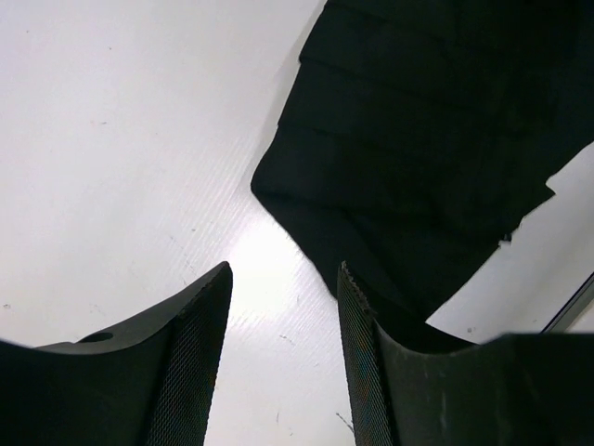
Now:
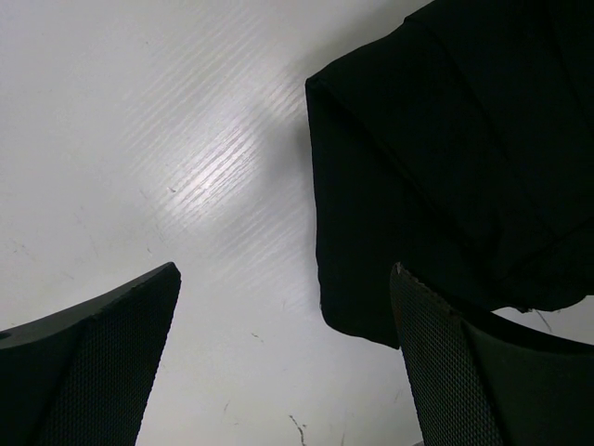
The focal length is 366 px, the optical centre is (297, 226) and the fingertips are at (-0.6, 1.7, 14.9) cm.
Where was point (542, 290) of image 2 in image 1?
[490, 218]
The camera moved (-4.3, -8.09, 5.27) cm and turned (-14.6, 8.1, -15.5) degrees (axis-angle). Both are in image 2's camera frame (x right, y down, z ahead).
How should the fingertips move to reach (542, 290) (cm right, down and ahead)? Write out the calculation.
Same point in image 1: (490, 218)
Lens distortion: small
Without the rotation = (490, 218) rotated by (14.6, -8.1, 15.5) degrees = (439, 171)
Shift in y = 171 − 290 = -119 px
Pixels from centre = 171 − 226 = -55 px
Depth = (focal length × move down − pixels from centre × move ahead) / shift = (366 × (-8.09) − (-55) × 5.27) / (-119) = (-2960.94 − (-289.85)) / (-119) = -2671.09 / (-119) = 22.4 cm
Right of the camera ≈ 15.2 cm
Down from the camera ≈ 4.0 cm
Offset = (right, down, depth) − fingertips = (15.2, 4.0, 22.4) − (-0.6, 1.7, 14.9) = (15.8, 2.3, 7.5) cm
Would closing now pinch that exact spot? no
